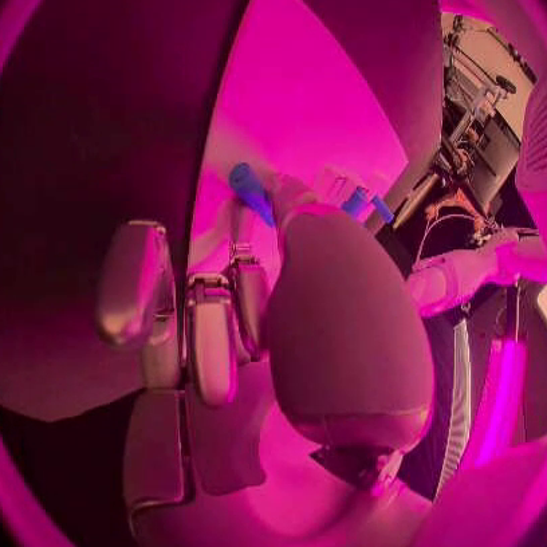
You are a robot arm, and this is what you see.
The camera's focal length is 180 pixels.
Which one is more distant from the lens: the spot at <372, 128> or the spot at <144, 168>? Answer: The spot at <372, 128> lies farther out.
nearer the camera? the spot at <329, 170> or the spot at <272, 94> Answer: That would be the spot at <272, 94>.
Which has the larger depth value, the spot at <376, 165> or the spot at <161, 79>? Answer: Probably the spot at <376, 165>.
